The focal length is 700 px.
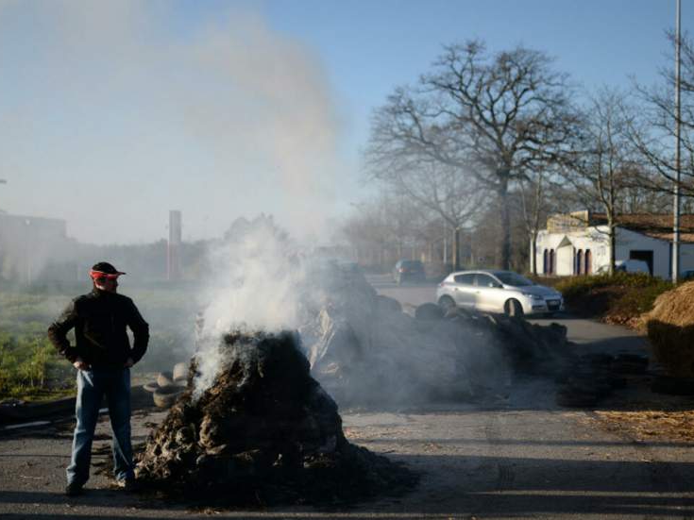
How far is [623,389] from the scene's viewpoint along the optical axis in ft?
33.6

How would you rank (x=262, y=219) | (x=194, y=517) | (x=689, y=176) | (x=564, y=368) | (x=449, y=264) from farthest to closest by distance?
(x=449, y=264) > (x=689, y=176) > (x=564, y=368) > (x=262, y=219) > (x=194, y=517)

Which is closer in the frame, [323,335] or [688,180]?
[323,335]

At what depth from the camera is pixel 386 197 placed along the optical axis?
2276 centimetres

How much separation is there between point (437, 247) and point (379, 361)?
5709cm

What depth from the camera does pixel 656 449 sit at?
674cm

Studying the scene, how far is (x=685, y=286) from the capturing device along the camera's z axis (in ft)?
35.3

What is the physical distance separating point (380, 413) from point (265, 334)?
3.20 meters

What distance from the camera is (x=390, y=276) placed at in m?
52.1

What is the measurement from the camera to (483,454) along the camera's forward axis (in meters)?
6.50

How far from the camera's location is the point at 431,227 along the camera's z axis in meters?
48.9

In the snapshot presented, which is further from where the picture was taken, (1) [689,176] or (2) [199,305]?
(1) [689,176]

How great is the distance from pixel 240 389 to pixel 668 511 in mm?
3190

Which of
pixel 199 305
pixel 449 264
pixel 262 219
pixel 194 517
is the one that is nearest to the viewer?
pixel 194 517

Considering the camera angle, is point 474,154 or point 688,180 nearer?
point 688,180

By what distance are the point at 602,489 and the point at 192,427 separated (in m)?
3.20

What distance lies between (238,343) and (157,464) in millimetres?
1122

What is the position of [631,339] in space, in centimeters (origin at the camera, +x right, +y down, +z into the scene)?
(674, 188, 1685)

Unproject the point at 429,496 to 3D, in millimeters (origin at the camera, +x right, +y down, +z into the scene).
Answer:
(607, 1753, 5216)

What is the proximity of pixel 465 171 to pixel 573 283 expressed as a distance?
442 inches

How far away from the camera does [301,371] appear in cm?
579

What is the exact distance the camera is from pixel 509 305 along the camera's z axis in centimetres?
2136

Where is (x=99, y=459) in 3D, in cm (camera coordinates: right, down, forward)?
(-222, 179, 625)
